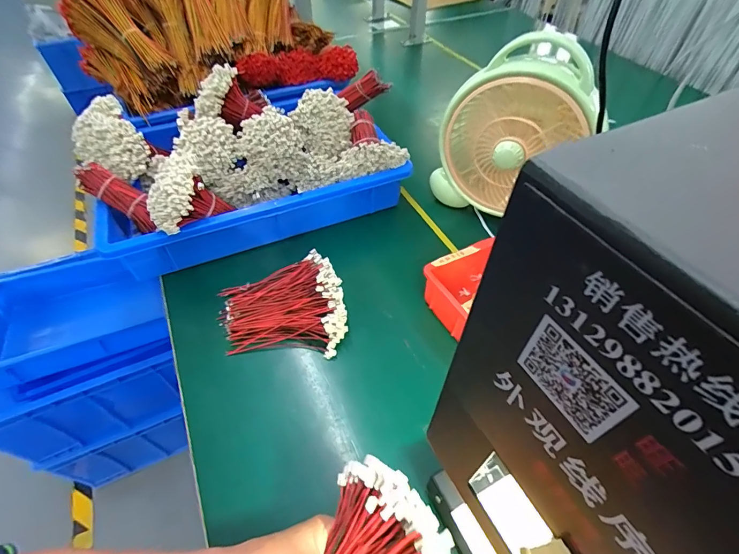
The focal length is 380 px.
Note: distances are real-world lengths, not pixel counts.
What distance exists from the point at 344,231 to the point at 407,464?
1.204ft

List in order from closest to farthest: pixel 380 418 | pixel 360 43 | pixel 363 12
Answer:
pixel 380 418 → pixel 360 43 → pixel 363 12

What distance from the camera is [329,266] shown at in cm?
49.7

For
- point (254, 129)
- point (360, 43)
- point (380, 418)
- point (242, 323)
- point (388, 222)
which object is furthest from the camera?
point (360, 43)

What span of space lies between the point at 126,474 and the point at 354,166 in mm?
1042

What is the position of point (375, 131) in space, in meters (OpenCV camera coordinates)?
(0.010, -0.253, 0.661)

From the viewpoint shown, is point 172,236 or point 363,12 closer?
point 172,236

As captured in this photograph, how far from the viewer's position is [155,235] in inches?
17.92

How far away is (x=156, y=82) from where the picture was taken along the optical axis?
0.66 meters

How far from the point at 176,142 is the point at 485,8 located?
139.8 centimetres

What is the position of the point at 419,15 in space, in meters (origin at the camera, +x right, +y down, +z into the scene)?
(0.152, -0.796, 1.159)

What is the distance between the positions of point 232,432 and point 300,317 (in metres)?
0.14

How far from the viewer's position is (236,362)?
446 mm

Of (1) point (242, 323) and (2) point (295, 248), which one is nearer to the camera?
(1) point (242, 323)

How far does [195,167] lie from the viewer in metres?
0.45

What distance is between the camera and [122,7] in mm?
666

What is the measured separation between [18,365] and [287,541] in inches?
27.10

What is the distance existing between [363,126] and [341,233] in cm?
19.1

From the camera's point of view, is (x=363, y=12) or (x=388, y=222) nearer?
(x=388, y=222)

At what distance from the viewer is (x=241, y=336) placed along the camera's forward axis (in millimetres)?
456

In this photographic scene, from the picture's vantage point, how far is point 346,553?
0.904 feet

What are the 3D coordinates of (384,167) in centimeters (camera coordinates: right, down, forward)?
(2.3, -16.8, 58.4)

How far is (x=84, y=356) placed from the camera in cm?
74.0
